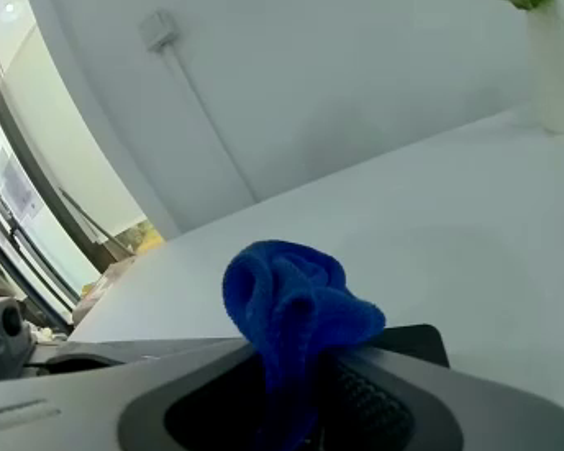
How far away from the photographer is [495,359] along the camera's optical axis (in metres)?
0.10

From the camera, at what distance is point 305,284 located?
0.10 m

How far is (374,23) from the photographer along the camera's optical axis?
1.434 ft

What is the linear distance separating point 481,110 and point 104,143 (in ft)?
3.53

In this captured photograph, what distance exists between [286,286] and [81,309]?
97.8 centimetres

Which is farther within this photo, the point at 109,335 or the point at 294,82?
the point at 294,82

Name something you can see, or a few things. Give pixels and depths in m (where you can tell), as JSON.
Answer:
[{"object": "white vase", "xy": [556, 72]}, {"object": "cloth", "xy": [289, 294], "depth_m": 0.097}]

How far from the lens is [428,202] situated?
0.26 meters

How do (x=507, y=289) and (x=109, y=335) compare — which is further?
(x=109, y=335)

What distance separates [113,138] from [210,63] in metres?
0.38

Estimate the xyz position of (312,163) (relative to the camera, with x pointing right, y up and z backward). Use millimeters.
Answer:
(79, 164, -634)

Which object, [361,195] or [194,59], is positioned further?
[194,59]

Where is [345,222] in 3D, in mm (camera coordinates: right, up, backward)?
(82, 4, -313)

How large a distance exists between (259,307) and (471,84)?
70.5cm

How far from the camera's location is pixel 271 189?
688 mm

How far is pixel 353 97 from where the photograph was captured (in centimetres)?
53.4

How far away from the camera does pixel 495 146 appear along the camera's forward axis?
0.27m

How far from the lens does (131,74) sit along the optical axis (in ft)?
1.84
